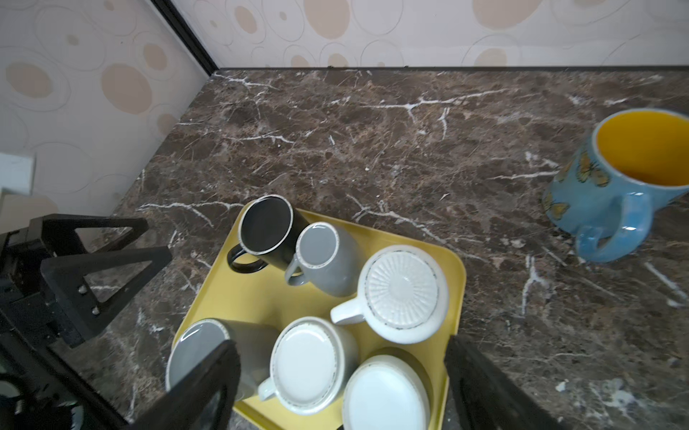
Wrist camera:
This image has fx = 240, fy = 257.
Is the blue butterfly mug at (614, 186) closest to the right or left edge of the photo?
Right
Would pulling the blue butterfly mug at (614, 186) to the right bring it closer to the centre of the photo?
No
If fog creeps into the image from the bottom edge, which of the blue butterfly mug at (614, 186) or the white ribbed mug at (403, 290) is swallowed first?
The white ribbed mug
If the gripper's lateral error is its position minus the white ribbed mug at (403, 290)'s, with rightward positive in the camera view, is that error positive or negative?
Negative
